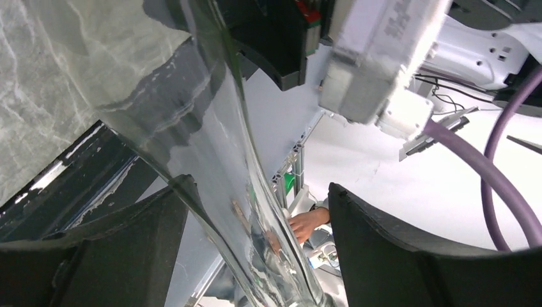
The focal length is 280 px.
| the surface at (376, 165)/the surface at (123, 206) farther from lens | the surface at (376, 165) |
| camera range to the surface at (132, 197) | 34.9 cm |
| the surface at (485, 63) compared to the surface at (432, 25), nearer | the surface at (432, 25) |
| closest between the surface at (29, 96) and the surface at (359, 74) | the surface at (359, 74) |
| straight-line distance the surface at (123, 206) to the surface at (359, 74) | 34.3 cm |
